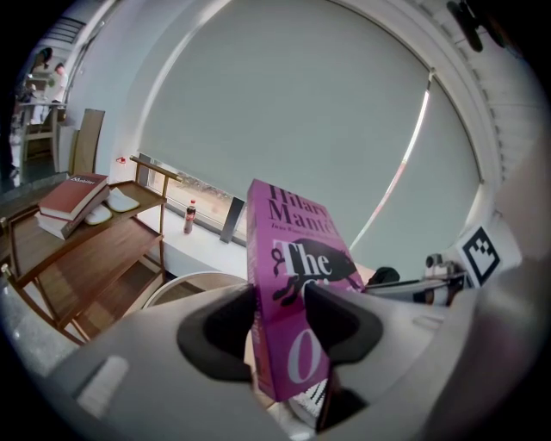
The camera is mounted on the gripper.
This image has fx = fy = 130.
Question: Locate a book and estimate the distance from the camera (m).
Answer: (288, 259), 0.11 metres

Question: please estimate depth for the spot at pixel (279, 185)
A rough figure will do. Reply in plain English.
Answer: Measured from the camera, the spot at pixel (279, 185) is 0.72 metres away.

